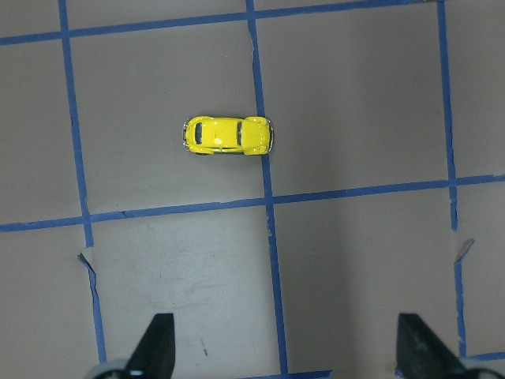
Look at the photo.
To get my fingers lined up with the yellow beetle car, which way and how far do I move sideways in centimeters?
left 7.0
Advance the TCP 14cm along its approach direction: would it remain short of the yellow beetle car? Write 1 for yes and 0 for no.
1
